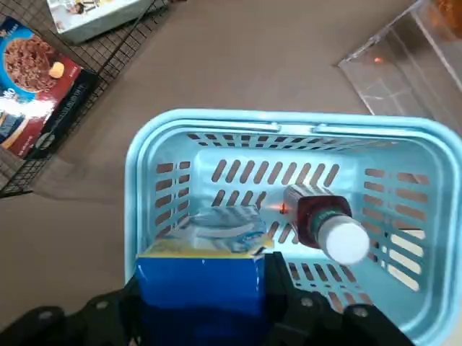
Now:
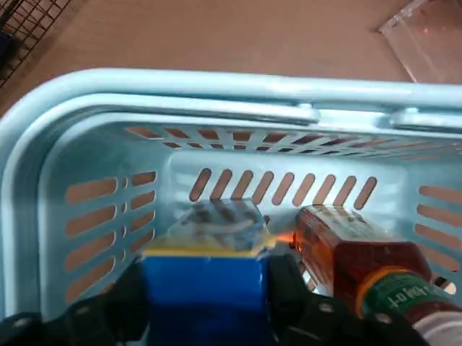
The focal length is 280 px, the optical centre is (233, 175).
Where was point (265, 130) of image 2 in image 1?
[257, 134]
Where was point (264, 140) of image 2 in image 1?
[258, 140]
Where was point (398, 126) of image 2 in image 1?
[319, 132]
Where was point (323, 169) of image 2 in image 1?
[301, 159]
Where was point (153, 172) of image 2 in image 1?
[189, 162]
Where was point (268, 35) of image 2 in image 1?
[263, 70]
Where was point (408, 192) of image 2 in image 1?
[359, 174]
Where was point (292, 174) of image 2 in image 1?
[281, 163]
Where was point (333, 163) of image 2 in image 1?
[308, 155]
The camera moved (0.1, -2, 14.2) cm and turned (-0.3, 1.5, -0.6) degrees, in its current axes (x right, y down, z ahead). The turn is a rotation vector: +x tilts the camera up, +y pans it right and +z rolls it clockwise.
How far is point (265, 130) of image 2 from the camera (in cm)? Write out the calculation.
Same point in image 1: (257, 134)
Lens distortion: small
Corrected for the turn = (257, 134) rotated by (0.3, -1.5, 0.6) degrees = (250, 133)
Shift in x = 250 - 265 = -15 px
Pixels from centre = 250 - 233 = 17 px
Depth = (focal length * move right - pixels from centre * move ahead) / shift = (280 * 0.1 - 17 * 14.2) / (-15) = (28 - 241.4) / (-15) = -213.4 / (-15) = 14.2 cm
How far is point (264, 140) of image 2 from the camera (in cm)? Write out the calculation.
Same point in image 1: (258, 140)
Lens distortion: small
Corrected for the turn = (258, 140) rotated by (0.3, -1.5, 0.6) degrees = (251, 139)
Shift in x = 251 - 264 = -13 px
Pixels from centre = 251 - 233 = 18 px
Depth = (focal length * move right - pixels from centre * move ahead) / shift = (280 * 0.1 - 18 * 14.2) / (-13) = (28 - 255.6) / (-13) = -227.6 / (-13) = 17.5 cm
